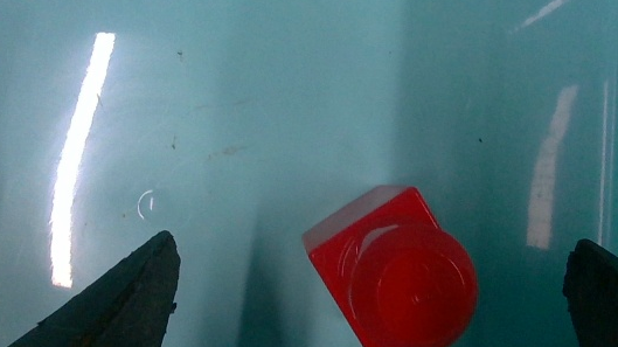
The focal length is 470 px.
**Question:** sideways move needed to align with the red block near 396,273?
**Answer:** 0.5 cm to the right.

